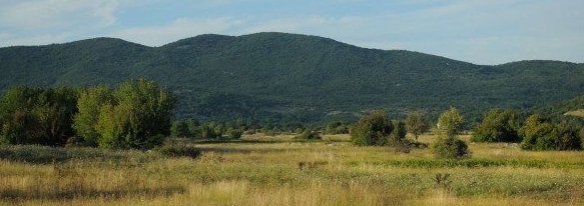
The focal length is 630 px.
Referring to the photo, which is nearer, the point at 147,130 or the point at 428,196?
the point at 428,196

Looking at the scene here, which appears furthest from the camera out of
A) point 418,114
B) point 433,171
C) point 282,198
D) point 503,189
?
point 418,114

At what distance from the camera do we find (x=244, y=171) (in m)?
21.9

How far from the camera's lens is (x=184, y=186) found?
17128mm

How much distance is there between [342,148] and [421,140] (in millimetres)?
21078

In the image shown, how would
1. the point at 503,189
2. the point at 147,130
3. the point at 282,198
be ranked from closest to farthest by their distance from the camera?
the point at 282,198, the point at 503,189, the point at 147,130

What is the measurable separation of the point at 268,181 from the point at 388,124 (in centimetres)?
3464

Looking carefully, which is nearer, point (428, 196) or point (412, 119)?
point (428, 196)

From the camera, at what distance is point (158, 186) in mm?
17151

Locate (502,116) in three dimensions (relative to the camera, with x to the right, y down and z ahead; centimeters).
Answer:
(1871, 120, 5587)

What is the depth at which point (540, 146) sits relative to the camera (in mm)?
42707

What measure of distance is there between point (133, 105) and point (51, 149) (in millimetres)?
11748

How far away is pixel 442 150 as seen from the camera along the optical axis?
112 feet

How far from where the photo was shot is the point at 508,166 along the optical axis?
25975 millimetres

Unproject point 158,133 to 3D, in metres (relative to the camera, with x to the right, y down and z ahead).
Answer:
(-8.50, 1.95, 40.31)

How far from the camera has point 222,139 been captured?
226ft

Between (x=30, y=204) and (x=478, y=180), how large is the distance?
1313 cm

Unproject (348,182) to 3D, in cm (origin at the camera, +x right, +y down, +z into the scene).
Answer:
(160, 227, 1797)

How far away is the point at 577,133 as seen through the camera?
45.0 metres

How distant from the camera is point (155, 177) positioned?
19423 mm

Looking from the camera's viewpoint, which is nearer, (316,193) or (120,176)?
(316,193)

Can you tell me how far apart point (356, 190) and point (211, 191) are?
3540 millimetres

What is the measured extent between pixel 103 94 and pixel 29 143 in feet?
24.2
